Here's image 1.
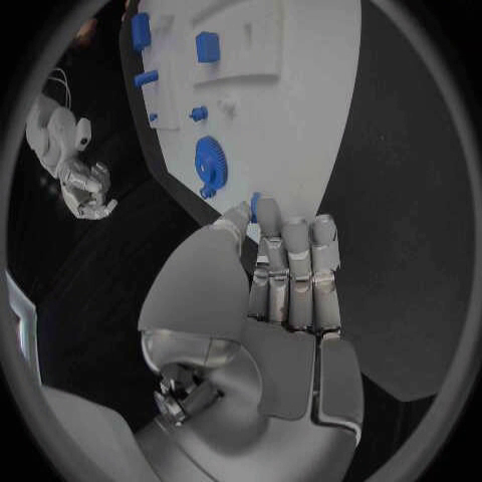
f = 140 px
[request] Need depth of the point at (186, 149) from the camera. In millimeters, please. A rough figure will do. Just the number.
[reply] 213
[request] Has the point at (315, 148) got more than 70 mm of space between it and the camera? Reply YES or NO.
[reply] YES.
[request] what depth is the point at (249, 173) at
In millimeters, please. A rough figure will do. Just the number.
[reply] 159
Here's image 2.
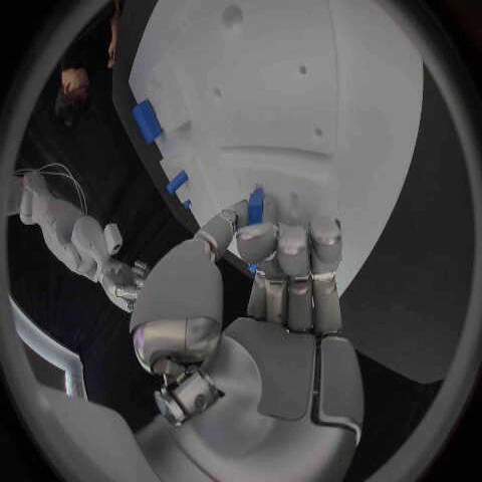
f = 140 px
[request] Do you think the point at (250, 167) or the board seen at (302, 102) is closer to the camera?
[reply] board seen at (302, 102)
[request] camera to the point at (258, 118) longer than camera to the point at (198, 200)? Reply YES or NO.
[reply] NO.
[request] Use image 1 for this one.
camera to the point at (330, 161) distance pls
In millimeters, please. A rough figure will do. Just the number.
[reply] 94
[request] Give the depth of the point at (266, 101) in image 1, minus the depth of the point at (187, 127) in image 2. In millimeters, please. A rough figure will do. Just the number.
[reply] -43
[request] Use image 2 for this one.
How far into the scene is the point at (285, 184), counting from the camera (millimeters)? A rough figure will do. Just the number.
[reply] 107
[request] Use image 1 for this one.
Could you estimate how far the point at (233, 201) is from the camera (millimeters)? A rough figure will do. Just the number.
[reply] 204
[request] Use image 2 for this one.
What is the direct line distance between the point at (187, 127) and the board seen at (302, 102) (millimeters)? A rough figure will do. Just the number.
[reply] 140
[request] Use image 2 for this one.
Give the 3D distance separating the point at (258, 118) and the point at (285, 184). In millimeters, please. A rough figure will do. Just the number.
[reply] 47
